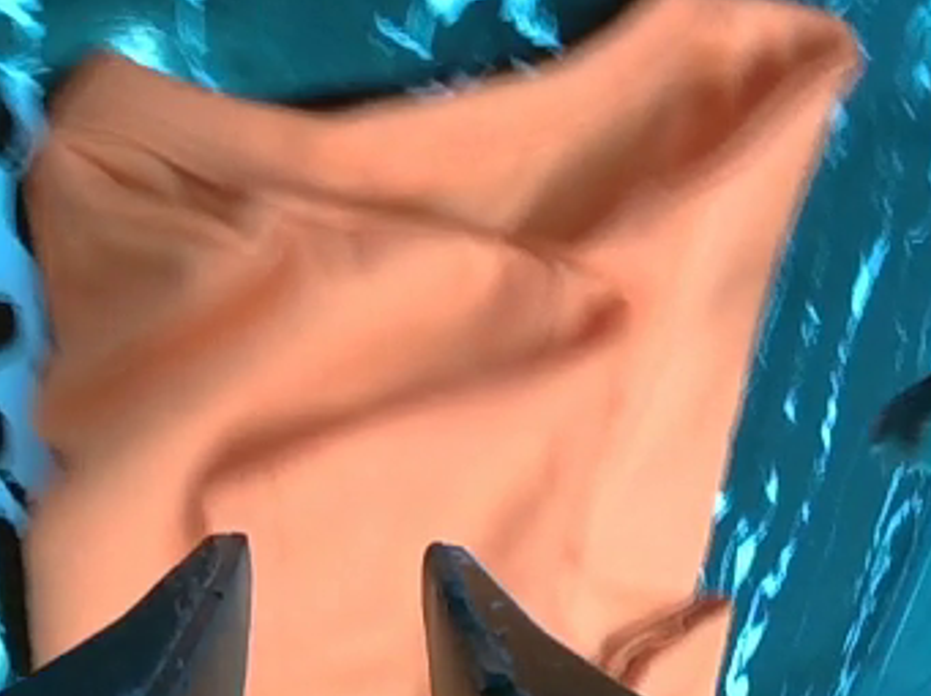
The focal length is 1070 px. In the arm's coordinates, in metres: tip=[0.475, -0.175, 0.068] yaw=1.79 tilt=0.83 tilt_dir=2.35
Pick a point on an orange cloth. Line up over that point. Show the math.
Orange cloth: at (378, 331)
Spot straight below the gripper: (157, 452)
Gap right in the image ≈ 0.048 m
Gap up in the image ≈ 0.010 m
Image right, in the arm's axes = (cos(yaw), sin(yaw)) = (cos(1.79), sin(1.79)) = (-0.217, 0.976)
Image up, in the arm's axes = (-sin(yaw), cos(yaw)) = (-0.976, -0.217)
Move = gap right * image right + gap up * image up = 0.048 * (-0.217, 0.976) + 0.010 * (-0.976, -0.217) = (-0.020, 0.045) m
Goal = tip + move = (0.475, -0.175) + (-0.020, 0.045) = (0.455, -0.130) m
Length of the move = sqrt((-0.020)^2 + 0.045^2) = 0.049 m
Already lined up (within 0.02 m)? 0.049 >= 0.02, so no
